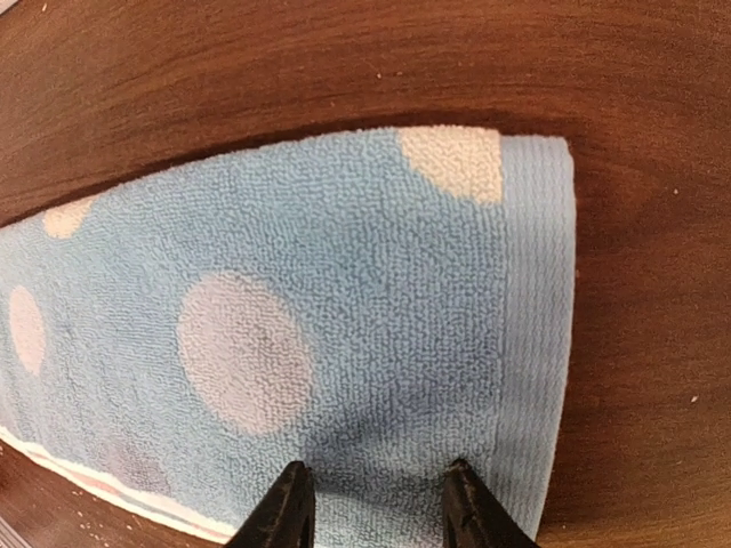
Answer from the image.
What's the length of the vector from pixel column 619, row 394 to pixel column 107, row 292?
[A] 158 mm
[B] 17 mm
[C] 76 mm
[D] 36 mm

A

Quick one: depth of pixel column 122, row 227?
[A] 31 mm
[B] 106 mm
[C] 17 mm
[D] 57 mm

B

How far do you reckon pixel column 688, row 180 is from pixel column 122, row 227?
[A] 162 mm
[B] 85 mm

A

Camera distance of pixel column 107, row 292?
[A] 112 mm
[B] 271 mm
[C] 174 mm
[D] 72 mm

A

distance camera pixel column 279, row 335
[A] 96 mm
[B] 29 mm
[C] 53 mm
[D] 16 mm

A

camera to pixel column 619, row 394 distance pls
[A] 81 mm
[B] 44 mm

A

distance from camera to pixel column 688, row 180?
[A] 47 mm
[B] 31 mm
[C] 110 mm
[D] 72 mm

D

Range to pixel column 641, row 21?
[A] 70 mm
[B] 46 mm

A

